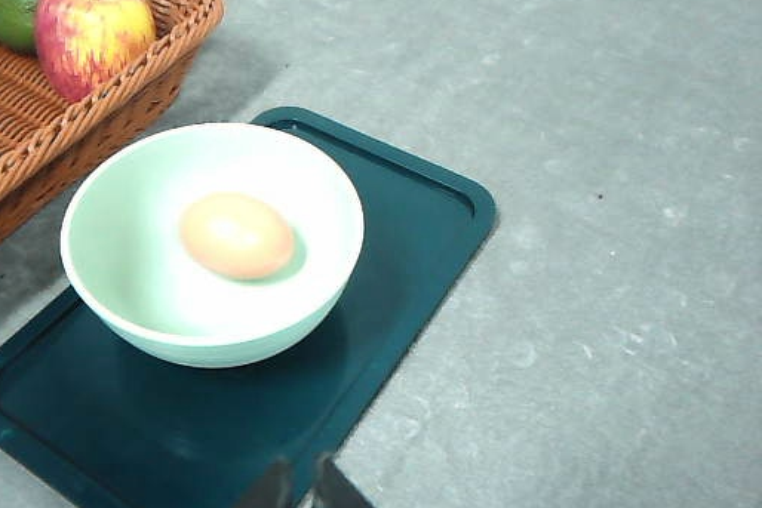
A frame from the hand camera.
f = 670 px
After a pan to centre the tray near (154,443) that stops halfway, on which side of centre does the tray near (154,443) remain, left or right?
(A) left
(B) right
A
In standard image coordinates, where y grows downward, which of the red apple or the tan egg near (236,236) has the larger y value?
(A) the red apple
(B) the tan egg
B
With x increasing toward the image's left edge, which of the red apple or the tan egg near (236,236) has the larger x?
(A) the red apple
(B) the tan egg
A
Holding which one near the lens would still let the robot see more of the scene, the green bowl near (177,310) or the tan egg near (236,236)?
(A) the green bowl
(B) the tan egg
B
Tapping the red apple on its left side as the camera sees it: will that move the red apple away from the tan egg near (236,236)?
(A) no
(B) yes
A
